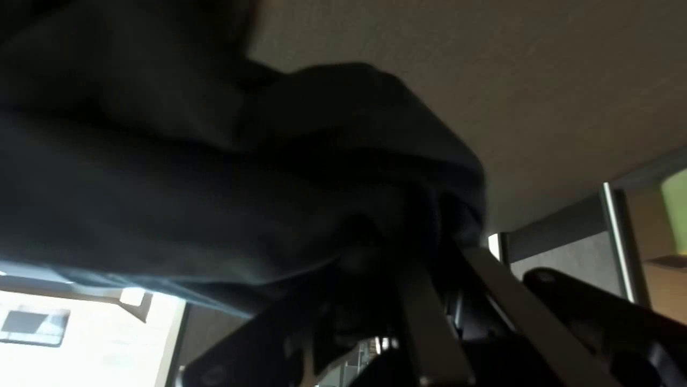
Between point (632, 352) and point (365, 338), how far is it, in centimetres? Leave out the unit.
7.0
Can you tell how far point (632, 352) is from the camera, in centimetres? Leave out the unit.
9.9
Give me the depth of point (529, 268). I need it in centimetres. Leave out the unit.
302.3
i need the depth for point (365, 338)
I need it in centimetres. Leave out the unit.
12.2
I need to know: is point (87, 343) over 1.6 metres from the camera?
Yep
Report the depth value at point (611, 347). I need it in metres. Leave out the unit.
0.101
